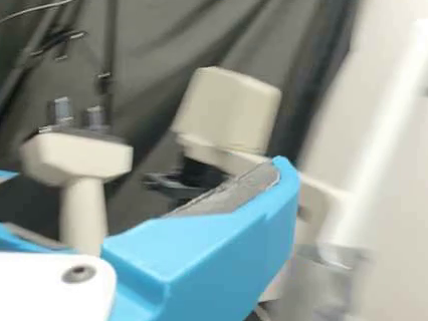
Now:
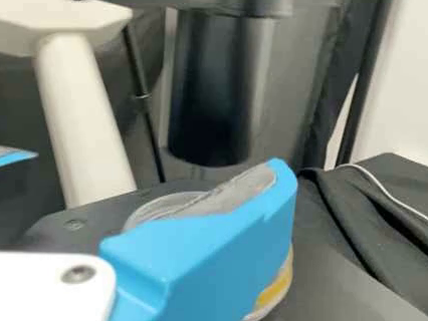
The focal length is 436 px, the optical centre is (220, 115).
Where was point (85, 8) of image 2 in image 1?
[105, 163]
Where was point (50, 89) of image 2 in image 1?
[74, 213]
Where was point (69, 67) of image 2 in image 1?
[89, 200]
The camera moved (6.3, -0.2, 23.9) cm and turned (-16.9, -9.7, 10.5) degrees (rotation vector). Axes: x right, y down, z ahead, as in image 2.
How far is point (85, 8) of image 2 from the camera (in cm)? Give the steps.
In image 1: (105, 163)
Lens distortion: small
Corrected for the turn = (105, 163) rotated by (16.9, 9.7, -10.5) degrees = (180, 47)
Parallax in x = 180 - 85 = 95 px
Pixels from centre = 180 - 220 = -40 px
Depth = (focal length * move right - pixels from centre * move ahead) / parallax = (436 * 6.3 - (-40) * 23.9) / 95 = (2746.8 - (-956)) / 95 = 3702.8 / 95 = 39.0 cm
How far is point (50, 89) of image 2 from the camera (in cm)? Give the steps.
In image 1: (74, 213)
Lens distortion: small
Corrected for the turn = (74, 213) rotated by (16.9, 9.7, -10.5) degrees = (163, 99)
Parallax in x = 163 - 50 = 113 px
Pixels from centre = 163 - 220 = -57 px
Depth = (focal length * move right - pixels from centre * move ahead) / parallax = (436 * 6.3 - (-57) * 23.9) / 113 = (2746.8 - (-1362.3)) / 113 = 4109.1 / 113 = 36.4 cm
